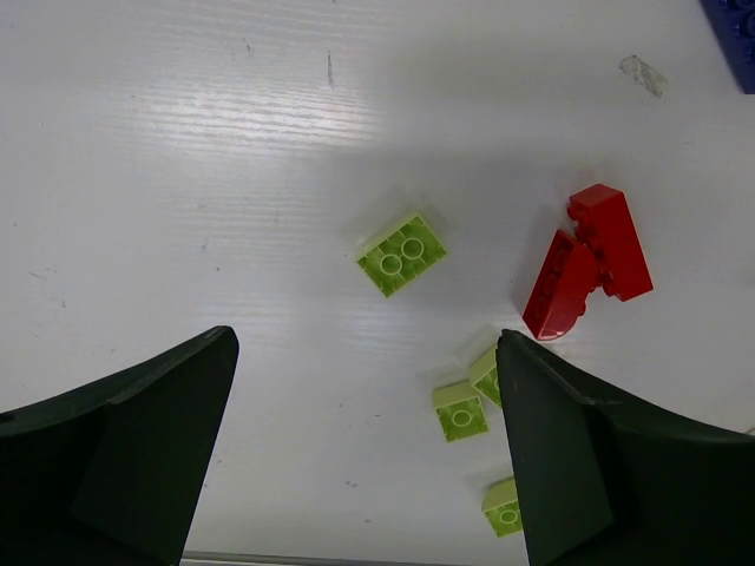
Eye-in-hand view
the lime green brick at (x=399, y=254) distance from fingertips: 13.2 centimeters.
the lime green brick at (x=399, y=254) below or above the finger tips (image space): Above.
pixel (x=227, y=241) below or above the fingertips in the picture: Above.
